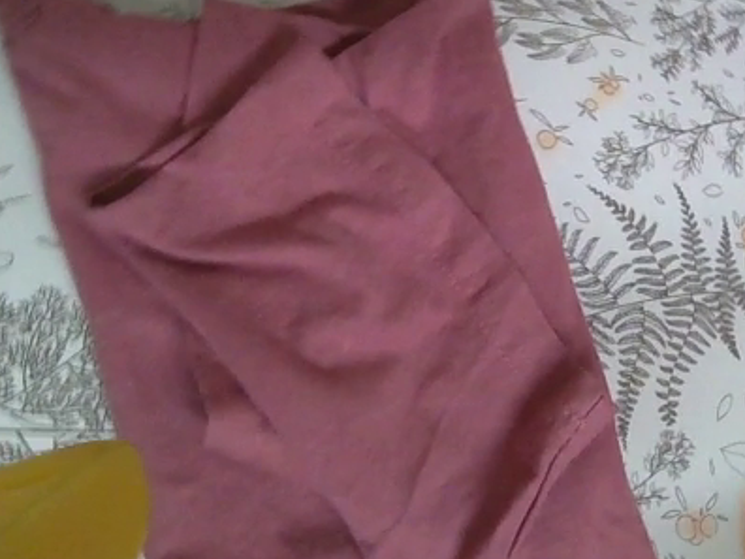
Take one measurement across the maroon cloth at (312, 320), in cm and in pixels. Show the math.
True size ≈ 15.3 cm
Opposite edges: (103, 380), (559, 250)
Size in the image = √((559 - 103)² + (380 - 250)²) = 474 px
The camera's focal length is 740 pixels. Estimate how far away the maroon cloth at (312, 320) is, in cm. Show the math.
Distance from the camera = focal length × true size / size in the image = 740 × 15.3 / 474 = 23.9 cm
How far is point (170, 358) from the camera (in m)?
0.222
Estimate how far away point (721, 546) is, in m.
0.283
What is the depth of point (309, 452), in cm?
22.3
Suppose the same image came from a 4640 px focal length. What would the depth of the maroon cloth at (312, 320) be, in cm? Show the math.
Distance from the camera = focal length × true size / size in the image = 4640 × 15.3 / 474 = 149.8 cm
